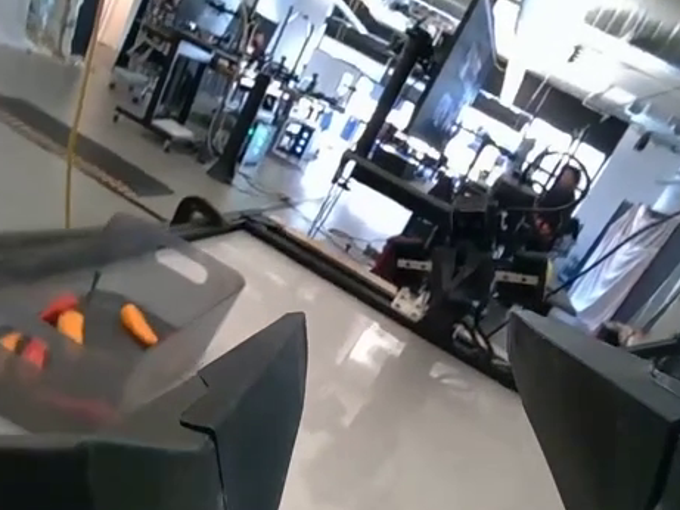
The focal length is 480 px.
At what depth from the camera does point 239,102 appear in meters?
4.66

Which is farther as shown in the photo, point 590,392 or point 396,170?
point 396,170

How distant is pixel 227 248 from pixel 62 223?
7.082ft

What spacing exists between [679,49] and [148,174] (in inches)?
162.06

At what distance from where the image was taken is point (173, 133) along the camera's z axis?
15.053 ft

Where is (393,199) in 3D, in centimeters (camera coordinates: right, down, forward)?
(16.2, -16.7, 144.0)

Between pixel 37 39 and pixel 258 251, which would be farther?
pixel 37 39

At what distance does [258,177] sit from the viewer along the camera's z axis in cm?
481.0

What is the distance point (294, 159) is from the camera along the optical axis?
16.487 feet

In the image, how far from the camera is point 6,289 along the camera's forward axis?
39.1 cm

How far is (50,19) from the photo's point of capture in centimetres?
492.8

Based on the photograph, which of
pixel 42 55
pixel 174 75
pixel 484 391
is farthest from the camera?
pixel 42 55

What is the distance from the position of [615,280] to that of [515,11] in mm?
2622

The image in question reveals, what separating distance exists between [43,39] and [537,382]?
20.186 ft

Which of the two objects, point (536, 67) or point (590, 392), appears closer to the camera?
point (590, 392)

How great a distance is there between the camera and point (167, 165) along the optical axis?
13.502 ft

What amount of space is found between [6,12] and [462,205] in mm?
5674

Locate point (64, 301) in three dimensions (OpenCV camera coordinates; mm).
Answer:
(-230, 39, 407)

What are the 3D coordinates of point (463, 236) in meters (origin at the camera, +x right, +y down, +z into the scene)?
(0.151, -0.022, 0.576)

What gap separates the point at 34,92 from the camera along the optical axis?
4.14 meters

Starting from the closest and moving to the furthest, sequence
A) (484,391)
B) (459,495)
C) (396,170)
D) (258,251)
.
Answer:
(459,495), (484,391), (258,251), (396,170)

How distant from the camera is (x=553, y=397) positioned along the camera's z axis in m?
0.08

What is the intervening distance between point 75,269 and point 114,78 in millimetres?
5082
